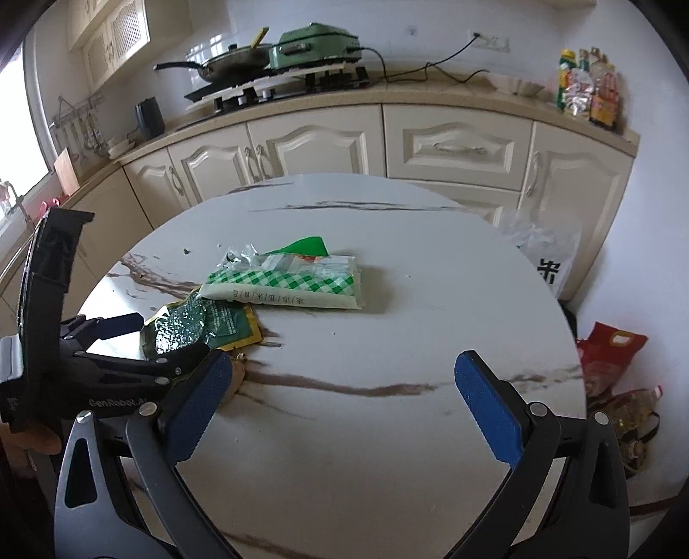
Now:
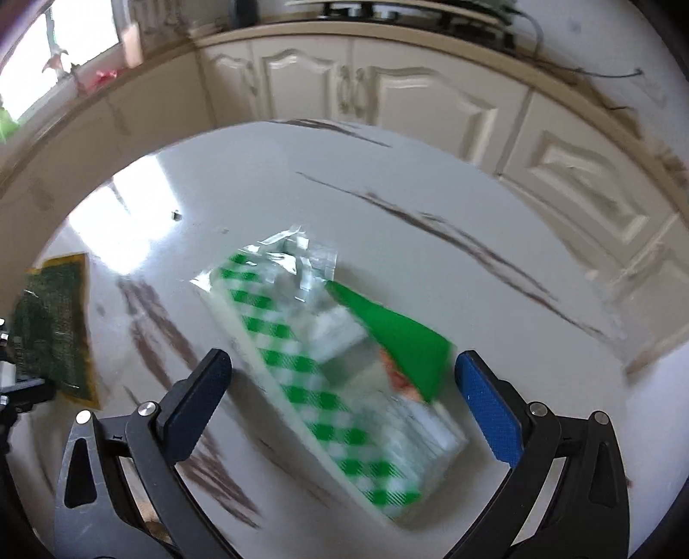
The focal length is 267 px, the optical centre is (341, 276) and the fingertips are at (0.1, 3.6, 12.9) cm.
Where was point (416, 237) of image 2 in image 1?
[317, 213]
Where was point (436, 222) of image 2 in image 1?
[325, 203]
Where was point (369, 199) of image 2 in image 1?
[288, 207]
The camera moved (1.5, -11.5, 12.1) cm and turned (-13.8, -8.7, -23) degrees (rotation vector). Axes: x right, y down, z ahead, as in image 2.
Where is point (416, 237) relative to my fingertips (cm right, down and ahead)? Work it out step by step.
Match in image 1: (317, 213)
Lens distortion: small
With the camera's turn undone = (317, 213) rotated by (13.8, 8.7, 23) degrees = (399, 144)
Disparity in y = 144 - 237 = -93 px
Pixels from centre = 144 - 276 = -132 px
Depth = (focal length * move down - pixels from centre * move ahead) / disparity = (267 * (-11.5) - (-132) * 12.1) / (-93) = (-3070.5 - (-1597.2)) / (-93) = -1473.3 / (-93) = 15.8 cm
Right of the camera: about 4.6 cm
Down from the camera: about -2.4 cm
Offset = (right, down, depth) - fingertips = (4.6, -2.4, 15.8) - (0.1, 3.6, 12.9) = (4.5, -6.0, 2.9) cm
Between the fingers? no
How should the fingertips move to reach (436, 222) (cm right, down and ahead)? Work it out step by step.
Match in image 1: (325, 203)
Lens distortion: small
With the camera's turn undone = (325, 203) rotated by (13.8, 8.7, 23) degrees = (412, 136)
Disparity in y = 136 - 222 = -86 px
Pixels from centre = 136 - 276 = -140 px
Depth = (focal length * move down - pixels from centre * move ahead) / disparity = (267 * (-11.5) - (-140) * 12.1) / (-86) = (-3070.5 - (-1694)) / (-86) = -1376.5 / (-86) = 16.0 cm
Right of the camera: about 6.1 cm
Down from the camera: about -3.4 cm
Offset = (right, down, depth) - fingertips = (6.1, -3.4, 16.0) - (0.1, 3.6, 12.9) = (6.0, -7.0, 3.1) cm
Between the fingers? no
